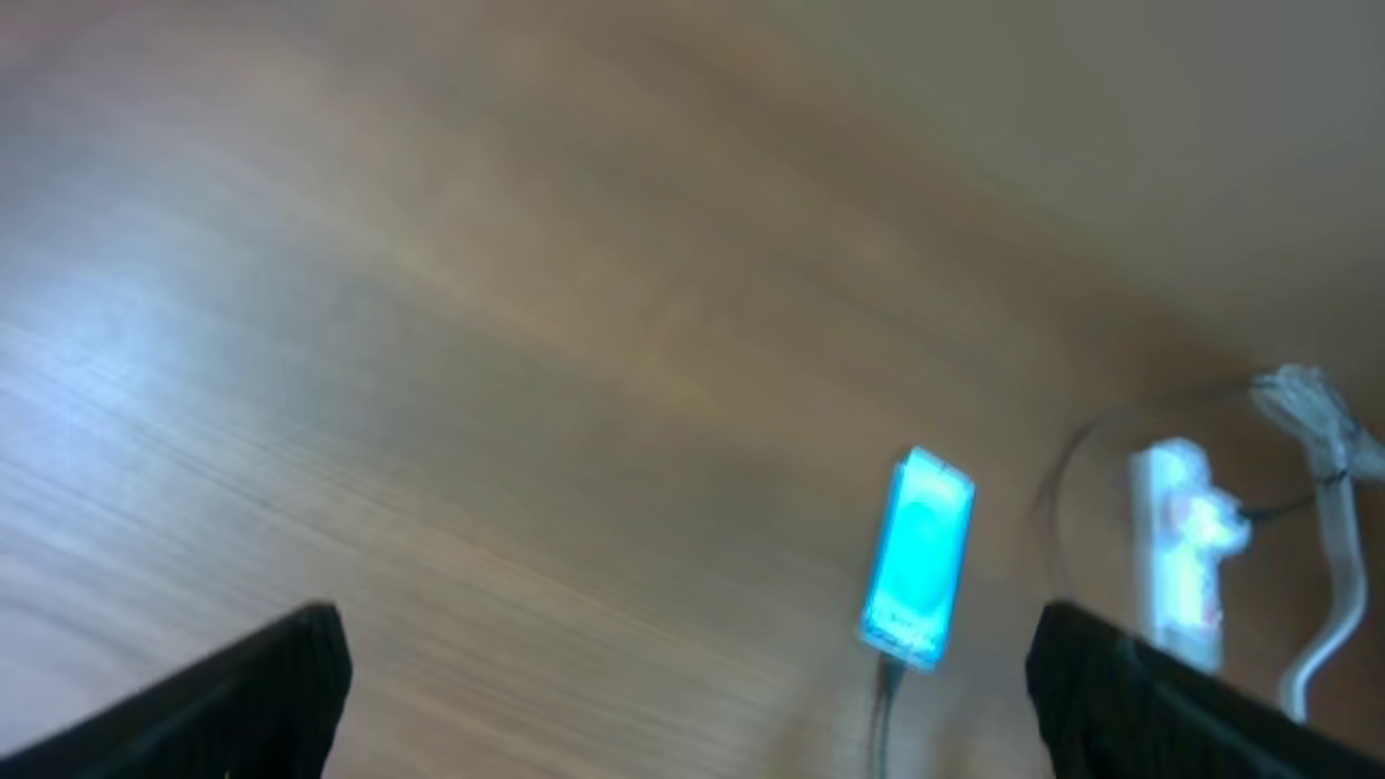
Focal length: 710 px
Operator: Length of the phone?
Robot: ~15.7 centimetres.
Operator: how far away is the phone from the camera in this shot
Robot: ~50.2 centimetres.
